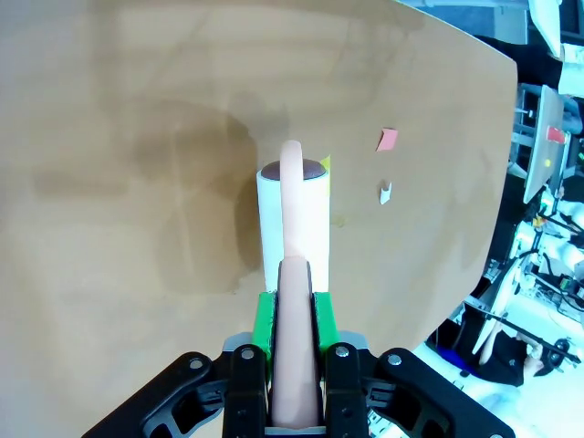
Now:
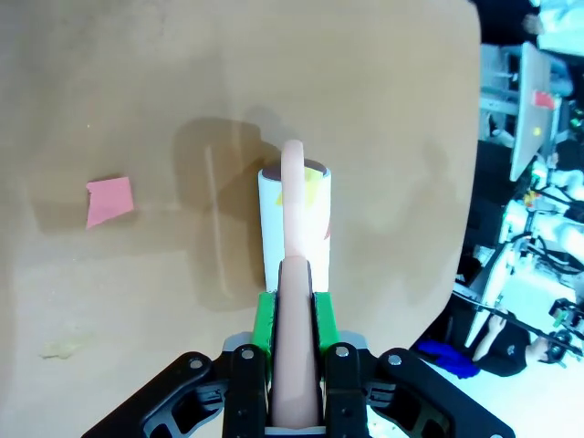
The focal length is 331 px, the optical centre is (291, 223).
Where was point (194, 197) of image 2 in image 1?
[410, 152]
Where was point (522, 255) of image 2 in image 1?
[527, 273]
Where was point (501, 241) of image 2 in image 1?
[511, 256]
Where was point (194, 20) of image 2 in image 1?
[423, 66]
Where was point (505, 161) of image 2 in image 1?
[520, 187]
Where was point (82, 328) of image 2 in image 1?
[357, 209]
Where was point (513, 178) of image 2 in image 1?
[525, 200]
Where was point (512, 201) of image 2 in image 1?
[522, 222]
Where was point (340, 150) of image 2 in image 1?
[454, 145]
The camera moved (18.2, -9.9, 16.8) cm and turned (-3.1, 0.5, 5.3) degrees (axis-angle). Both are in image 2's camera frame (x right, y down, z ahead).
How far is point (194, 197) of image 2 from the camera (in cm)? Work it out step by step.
Same point in image 1: (410, 152)
Lens distortion: too large to triangulate
Depth: about 18.9 cm
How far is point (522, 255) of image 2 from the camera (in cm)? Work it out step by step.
Same point in image 1: (527, 273)
Lens distortion: too large to triangulate
Depth: about 171.6 cm
